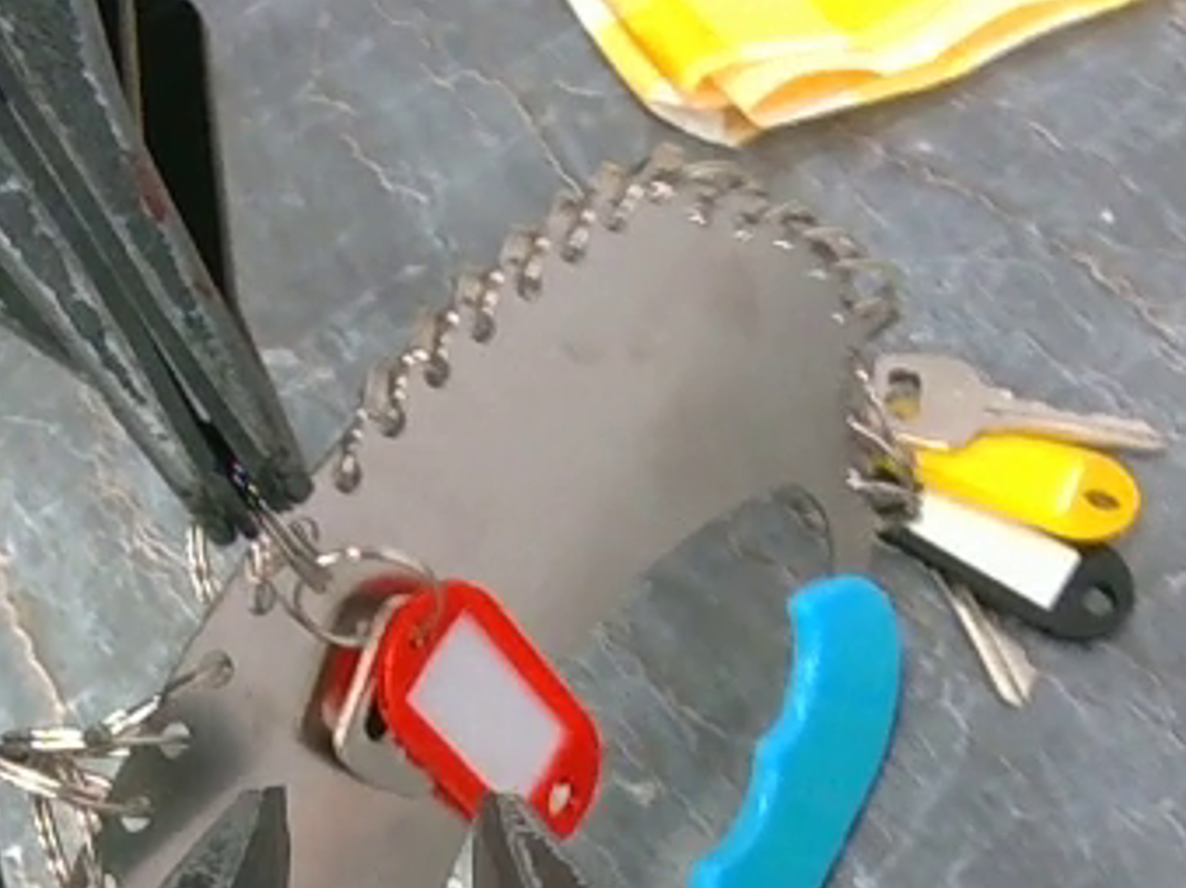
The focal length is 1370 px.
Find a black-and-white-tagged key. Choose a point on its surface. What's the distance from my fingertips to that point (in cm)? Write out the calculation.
Where the fingertips would meet: pixel (382, 831), depth ≈ 14.9 cm
Black-and-white-tagged key: pixel (1072, 592), depth ≈ 23.9 cm
Ahead = object depth − fingertip depth = 23.9 − 14.9 = 9.0 cm
Right of the fingertips ≈ 12.0 cm
Down from the fingertips ≈ -2.9 cm
Distance = √(ahead² + right² + down²) = √(9.0² + 12.0² + (-2.9)²) = 15.3 cm
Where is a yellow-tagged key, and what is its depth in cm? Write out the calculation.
Pixel: (1072, 494)
Opposite edges: (949, 451), (1135, 513)
Span in the image = √((1135 − 949)² + (513 − 451)²) = 196 px
True span ≈ 3.3 cm
Distance = focal length × true span / span in the image = 1370 × 3.3 / 196 = 23.1 cm
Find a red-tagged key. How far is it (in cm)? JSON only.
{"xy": [470, 697], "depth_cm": 16.7}
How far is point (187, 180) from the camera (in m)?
0.160
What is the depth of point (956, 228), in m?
0.274
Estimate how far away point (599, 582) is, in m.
0.185
